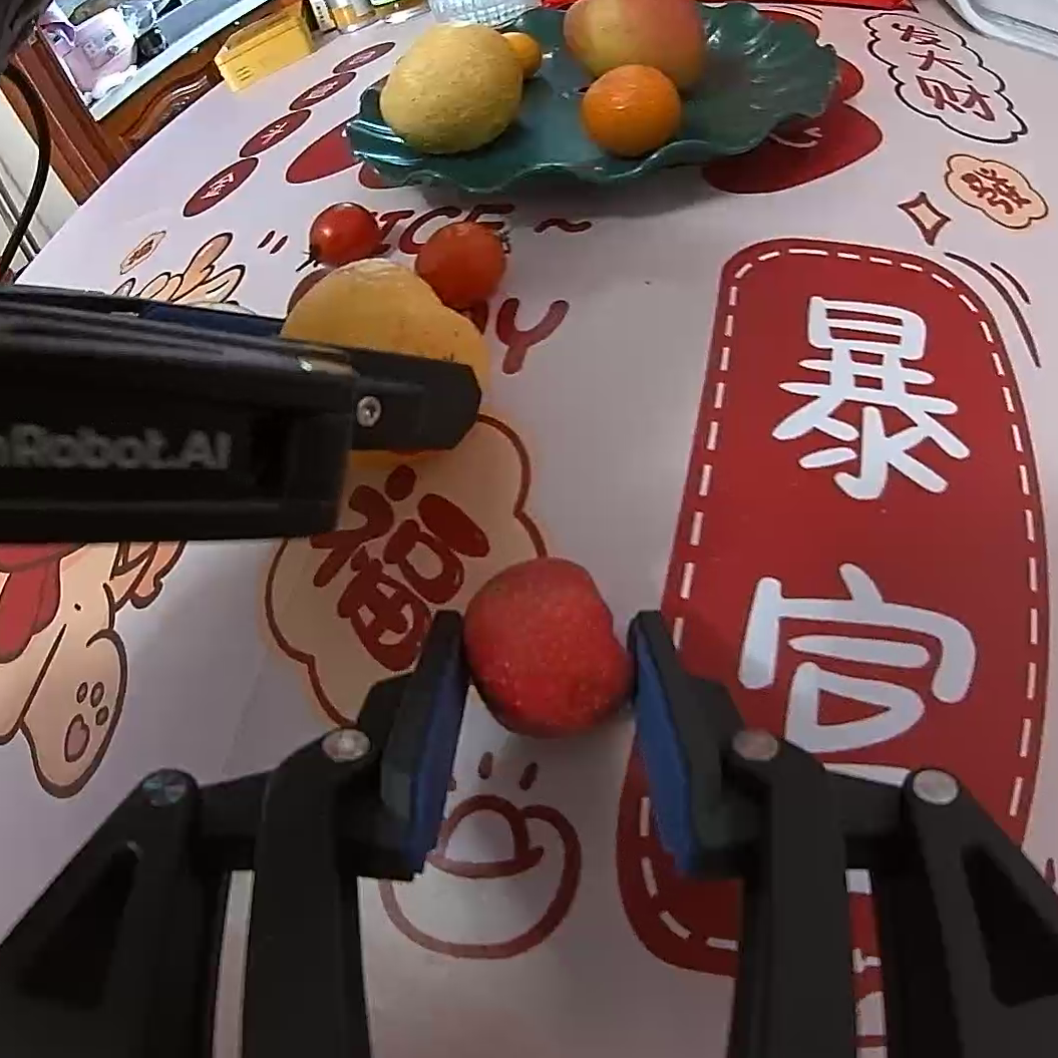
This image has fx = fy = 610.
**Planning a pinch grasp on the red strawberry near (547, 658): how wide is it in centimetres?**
3 centimetres.

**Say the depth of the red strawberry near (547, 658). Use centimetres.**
10 centimetres.

